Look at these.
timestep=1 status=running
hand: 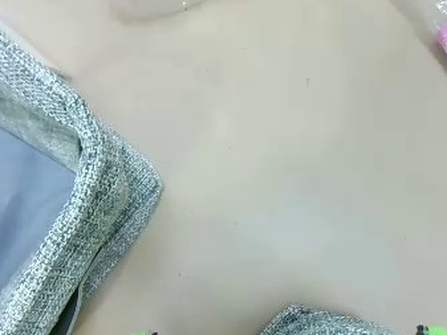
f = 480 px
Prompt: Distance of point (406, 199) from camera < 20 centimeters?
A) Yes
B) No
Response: B

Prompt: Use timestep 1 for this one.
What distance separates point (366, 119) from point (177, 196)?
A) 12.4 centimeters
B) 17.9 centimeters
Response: A

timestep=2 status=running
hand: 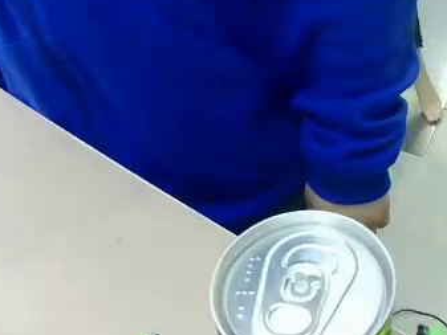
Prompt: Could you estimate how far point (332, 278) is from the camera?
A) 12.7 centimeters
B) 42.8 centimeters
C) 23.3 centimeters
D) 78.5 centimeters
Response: A

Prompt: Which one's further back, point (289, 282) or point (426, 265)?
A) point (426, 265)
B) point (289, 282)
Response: A

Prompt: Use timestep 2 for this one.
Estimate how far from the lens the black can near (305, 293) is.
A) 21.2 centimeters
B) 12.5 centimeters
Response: B

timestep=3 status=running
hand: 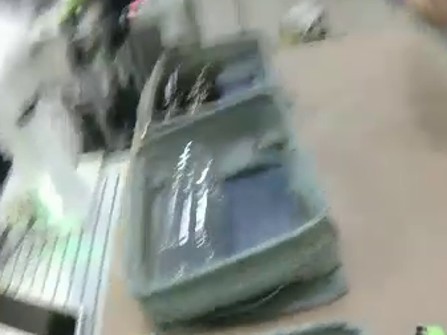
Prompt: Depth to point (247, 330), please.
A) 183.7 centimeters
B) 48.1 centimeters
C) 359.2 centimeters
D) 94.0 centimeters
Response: B

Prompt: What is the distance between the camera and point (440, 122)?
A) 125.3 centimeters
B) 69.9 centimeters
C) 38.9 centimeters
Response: B

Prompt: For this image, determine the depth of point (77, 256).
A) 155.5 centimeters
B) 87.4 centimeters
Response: B

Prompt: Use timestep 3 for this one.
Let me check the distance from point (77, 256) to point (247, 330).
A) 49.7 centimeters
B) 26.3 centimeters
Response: A

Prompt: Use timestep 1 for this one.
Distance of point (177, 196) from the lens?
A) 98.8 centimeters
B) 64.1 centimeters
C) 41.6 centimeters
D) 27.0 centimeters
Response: D

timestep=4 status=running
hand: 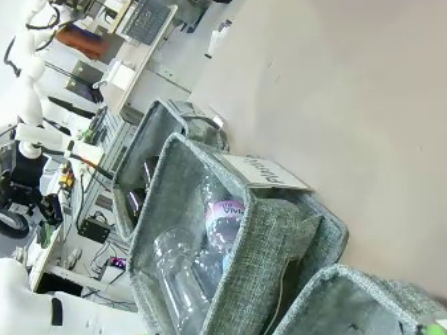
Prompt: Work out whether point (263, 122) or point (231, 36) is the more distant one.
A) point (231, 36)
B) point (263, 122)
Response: A

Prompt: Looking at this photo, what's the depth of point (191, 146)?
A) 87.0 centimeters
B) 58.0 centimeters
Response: B

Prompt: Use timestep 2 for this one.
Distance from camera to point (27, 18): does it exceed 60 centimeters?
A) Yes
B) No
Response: B

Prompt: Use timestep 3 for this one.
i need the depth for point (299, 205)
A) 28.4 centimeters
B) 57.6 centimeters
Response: B

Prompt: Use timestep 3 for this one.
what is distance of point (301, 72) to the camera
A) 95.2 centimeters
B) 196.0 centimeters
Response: A

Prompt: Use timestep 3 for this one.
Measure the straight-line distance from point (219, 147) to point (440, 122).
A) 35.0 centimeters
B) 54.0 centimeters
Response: A

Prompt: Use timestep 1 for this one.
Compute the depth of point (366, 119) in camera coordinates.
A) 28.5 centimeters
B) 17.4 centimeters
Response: A

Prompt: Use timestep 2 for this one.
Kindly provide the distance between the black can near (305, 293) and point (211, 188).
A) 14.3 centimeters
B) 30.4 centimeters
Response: B

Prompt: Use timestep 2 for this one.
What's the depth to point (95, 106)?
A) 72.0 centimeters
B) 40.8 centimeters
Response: B

